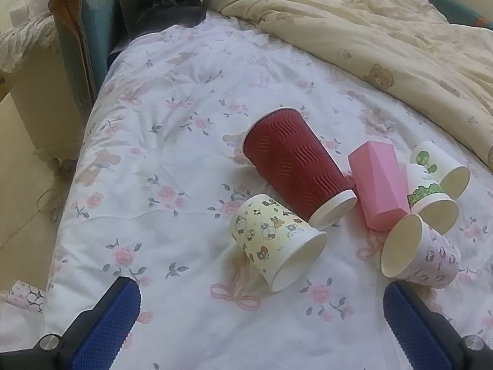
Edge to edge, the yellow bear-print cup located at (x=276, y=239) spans 6 centimetres.
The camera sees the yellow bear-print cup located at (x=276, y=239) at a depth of 23 centimetres.
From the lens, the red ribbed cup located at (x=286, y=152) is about 30 centimetres away.
